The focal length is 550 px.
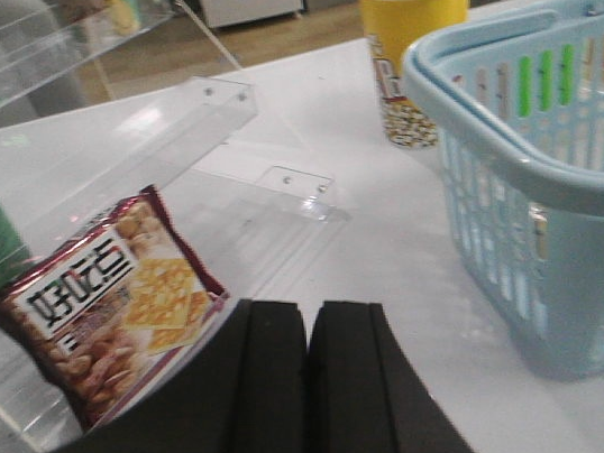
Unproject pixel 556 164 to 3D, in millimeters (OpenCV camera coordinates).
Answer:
(123, -30, 265)

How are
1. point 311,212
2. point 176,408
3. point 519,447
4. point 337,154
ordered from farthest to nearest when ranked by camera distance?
1. point 337,154
2. point 311,212
3. point 519,447
4. point 176,408

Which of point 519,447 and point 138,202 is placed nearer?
point 519,447

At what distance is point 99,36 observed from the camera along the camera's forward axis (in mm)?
479

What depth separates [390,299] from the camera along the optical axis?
0.464 m

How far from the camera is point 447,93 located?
1.136 ft

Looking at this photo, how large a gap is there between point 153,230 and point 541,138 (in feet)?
1.093

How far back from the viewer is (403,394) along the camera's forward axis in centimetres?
8.5

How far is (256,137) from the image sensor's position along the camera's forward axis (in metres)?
0.724

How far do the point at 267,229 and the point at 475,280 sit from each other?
21.4cm

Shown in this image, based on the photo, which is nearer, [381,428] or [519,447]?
[381,428]

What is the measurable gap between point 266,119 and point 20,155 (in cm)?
35.5

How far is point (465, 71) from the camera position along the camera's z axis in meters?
0.420

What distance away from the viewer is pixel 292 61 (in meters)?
0.899

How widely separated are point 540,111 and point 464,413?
0.254 m

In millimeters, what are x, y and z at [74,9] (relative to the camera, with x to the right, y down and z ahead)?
(-195, -186, 475)

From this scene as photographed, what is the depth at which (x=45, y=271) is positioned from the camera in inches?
14.37

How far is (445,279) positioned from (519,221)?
0.472 ft

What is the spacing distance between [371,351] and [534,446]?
309mm

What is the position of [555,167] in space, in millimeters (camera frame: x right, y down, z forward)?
(121, -28, 261)

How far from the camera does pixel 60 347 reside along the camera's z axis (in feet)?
1.205

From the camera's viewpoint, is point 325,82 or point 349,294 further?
point 325,82

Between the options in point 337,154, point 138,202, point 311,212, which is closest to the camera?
point 138,202
